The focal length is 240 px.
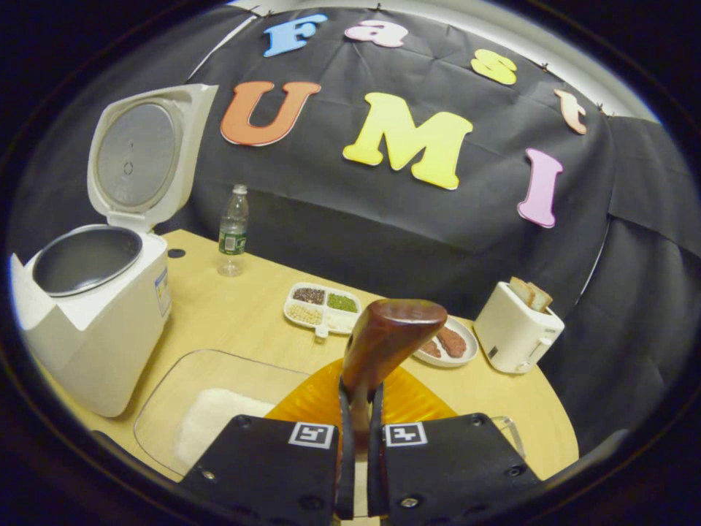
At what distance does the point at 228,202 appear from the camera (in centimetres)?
43.5

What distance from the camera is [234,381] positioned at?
0.245m

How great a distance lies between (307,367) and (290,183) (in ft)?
1.820

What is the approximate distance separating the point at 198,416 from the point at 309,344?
0.237m

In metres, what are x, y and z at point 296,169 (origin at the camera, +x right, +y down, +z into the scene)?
(-0.159, -0.310, 0.622)

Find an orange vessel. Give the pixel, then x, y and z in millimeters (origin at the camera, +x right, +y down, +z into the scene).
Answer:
[319, 399], at (-15, 71, 91)

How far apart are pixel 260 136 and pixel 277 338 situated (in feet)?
2.106

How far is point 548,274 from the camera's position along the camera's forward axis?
66.1cm

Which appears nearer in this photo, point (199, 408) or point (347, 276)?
point (199, 408)

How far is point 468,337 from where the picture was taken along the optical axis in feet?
1.541

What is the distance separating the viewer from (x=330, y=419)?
0.247 ft

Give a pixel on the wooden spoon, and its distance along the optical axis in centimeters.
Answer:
(388,339), 7.8 centimeters

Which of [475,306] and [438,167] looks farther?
[475,306]

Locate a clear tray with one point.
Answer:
(196, 380)

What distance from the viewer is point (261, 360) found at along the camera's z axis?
30.1cm

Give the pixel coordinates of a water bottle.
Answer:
[234, 230]

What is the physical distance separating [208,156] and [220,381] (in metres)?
0.737

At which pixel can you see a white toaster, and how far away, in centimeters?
(516, 329), 36.6 centimeters

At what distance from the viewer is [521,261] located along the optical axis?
66.1cm

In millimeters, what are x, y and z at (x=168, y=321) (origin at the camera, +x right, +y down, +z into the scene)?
(-306, 109, 291)

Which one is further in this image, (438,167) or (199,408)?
(438,167)

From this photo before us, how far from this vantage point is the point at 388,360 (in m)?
0.084
